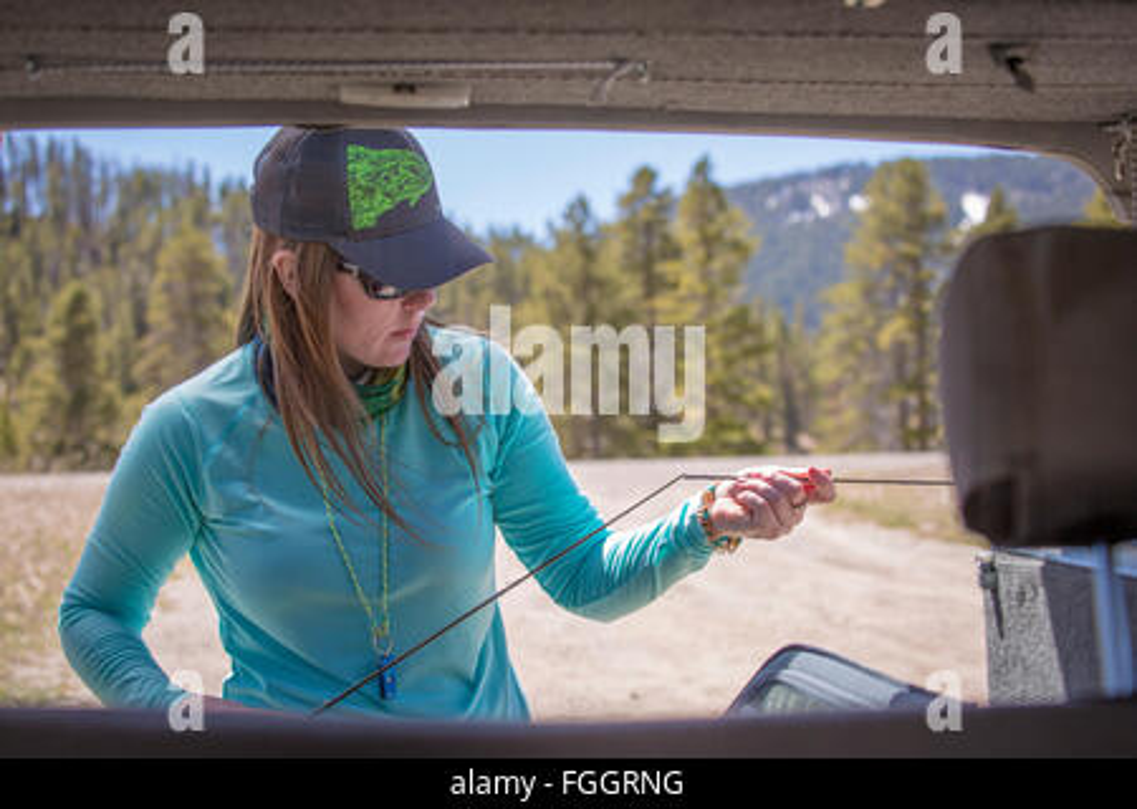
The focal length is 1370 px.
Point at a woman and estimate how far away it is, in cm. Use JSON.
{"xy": [365, 471], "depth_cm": 154.2}
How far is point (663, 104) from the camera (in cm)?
157.5
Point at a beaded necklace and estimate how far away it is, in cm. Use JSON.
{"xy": [385, 562], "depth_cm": 151.1}
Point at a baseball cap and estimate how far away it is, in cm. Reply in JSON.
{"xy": [362, 203], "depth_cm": 148.0}
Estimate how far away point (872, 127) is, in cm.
164.4
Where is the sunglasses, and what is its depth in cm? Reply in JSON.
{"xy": [372, 284], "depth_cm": 150.9}
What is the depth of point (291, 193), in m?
1.485
